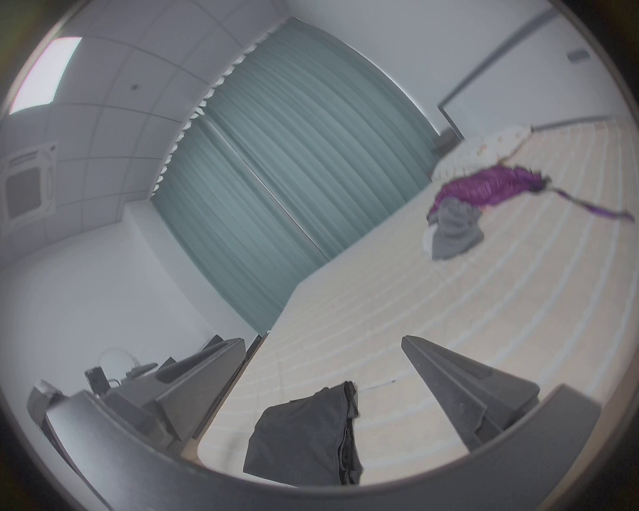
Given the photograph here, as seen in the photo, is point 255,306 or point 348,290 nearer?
point 348,290

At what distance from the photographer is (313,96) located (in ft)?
4.305

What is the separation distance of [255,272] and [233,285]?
1.446 ft

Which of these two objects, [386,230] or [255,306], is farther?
[255,306]

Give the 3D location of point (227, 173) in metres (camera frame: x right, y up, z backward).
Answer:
(-1.040, 0.941, -1.713)

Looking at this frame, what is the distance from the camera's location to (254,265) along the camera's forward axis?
6.698 ft

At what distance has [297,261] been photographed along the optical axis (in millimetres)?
1927

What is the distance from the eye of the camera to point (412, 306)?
40.5cm

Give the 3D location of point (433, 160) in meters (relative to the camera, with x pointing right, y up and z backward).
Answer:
(1.119, 0.934, -1.371)

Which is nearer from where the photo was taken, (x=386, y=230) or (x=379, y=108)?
(x=386, y=230)

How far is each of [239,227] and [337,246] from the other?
1159mm

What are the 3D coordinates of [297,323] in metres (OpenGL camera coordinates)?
(-0.111, -0.346, -0.853)

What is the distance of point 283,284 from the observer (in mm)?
2061

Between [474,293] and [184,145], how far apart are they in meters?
2.951

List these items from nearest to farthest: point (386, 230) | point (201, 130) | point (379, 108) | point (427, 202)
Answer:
point (427, 202)
point (386, 230)
point (379, 108)
point (201, 130)

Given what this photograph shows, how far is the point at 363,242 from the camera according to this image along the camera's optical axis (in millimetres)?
1257

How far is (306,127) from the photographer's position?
1.437 m

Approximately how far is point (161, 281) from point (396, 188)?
3.100 metres

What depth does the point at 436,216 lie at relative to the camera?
0.514 meters

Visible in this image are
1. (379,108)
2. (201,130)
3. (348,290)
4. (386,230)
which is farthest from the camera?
(201,130)

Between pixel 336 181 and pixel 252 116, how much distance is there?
3.848ft

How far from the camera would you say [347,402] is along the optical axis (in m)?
0.284

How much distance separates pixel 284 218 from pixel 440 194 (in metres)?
1.514
